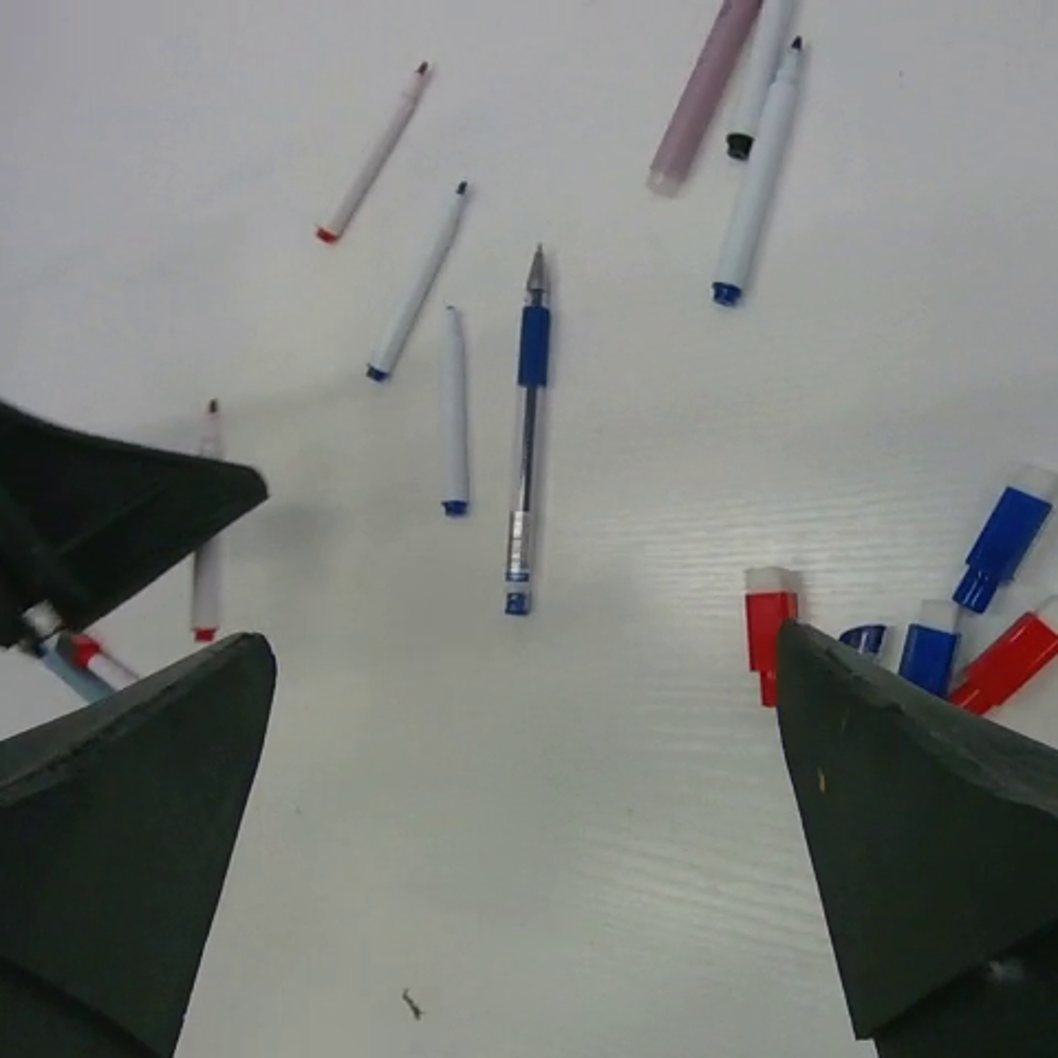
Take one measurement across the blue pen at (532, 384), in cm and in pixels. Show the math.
Physical size ≈ 13.7 cm
Edges: (518, 614), (541, 247)
Apparent size = √((541 - 518)² + (614 - 247)²) = 368 px
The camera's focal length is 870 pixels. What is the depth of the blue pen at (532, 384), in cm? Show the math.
Distance from the camera = focal length · physical size / apparent size = 870 · 13.7 / 368 = 32.4 cm
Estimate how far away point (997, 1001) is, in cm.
7.5
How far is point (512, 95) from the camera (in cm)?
34.5
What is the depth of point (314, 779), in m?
0.37
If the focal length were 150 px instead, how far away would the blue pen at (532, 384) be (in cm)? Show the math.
Distance from the camera = focal length · physical size / apparent size = 150 · 13.7 / 368 = 5.6 cm
